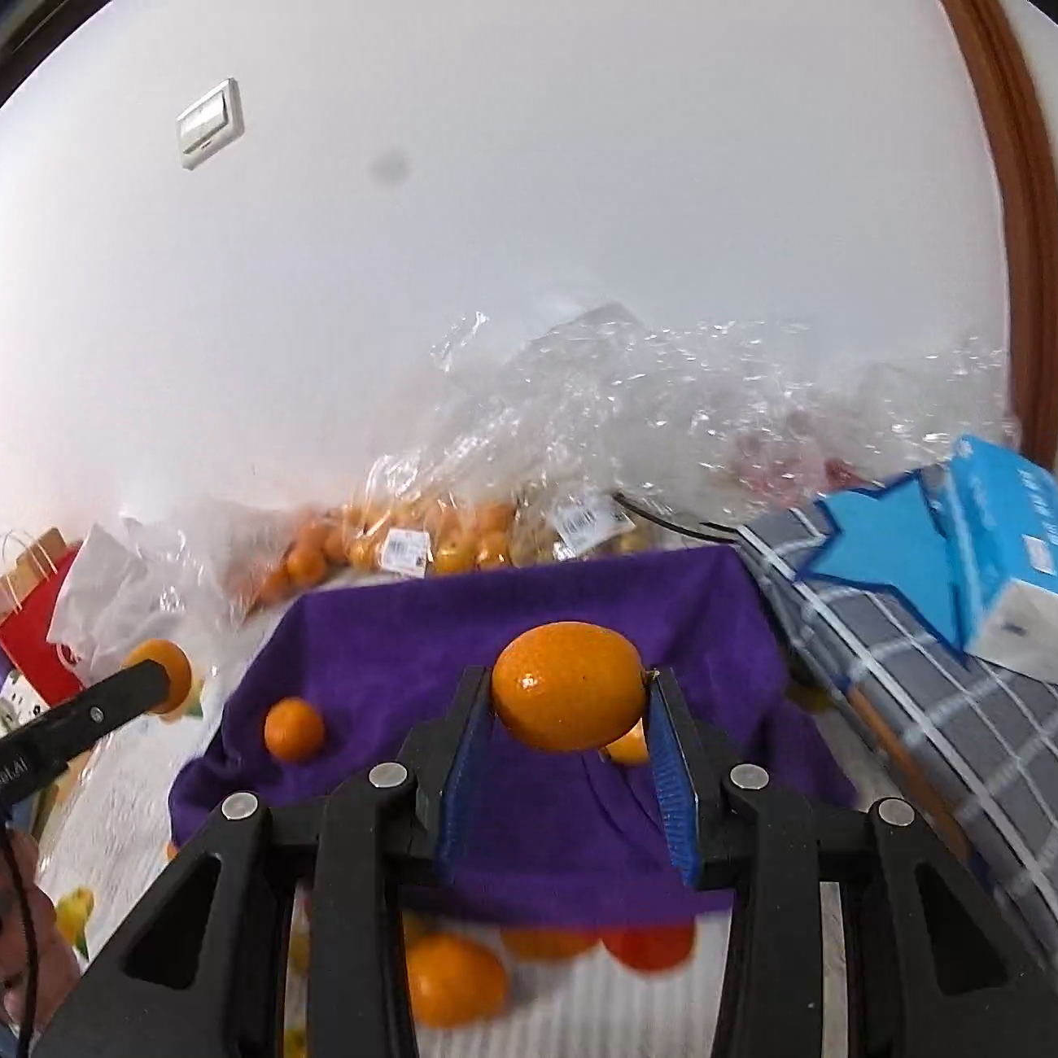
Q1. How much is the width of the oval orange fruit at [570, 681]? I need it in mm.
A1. 33

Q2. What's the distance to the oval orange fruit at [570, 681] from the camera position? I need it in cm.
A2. 10.1

